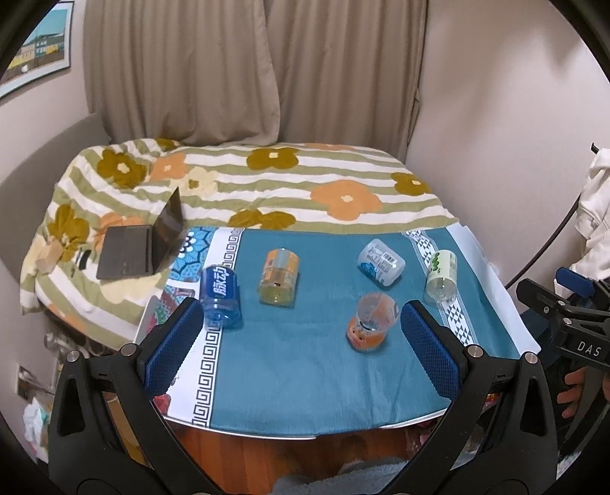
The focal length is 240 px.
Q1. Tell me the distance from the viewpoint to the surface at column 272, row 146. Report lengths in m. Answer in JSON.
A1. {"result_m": 1.285}

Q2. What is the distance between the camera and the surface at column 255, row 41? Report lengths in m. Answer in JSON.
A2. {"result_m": 0.907}

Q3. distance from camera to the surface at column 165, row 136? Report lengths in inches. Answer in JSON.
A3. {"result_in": 51.9}

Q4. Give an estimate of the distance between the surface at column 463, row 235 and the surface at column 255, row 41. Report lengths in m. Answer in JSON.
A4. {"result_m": 1.275}

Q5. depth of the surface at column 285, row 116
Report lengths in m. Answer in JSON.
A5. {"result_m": 1.380}

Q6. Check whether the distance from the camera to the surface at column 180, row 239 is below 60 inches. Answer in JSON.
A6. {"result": true}

